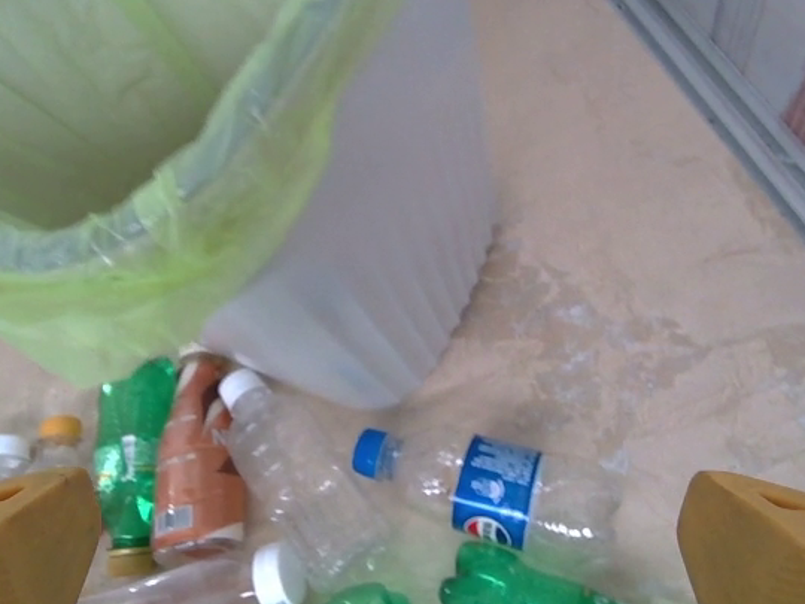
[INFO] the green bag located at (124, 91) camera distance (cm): 36.7
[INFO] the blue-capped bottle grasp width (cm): 5.5
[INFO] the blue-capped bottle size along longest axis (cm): 15.4
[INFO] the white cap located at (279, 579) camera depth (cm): 34.6
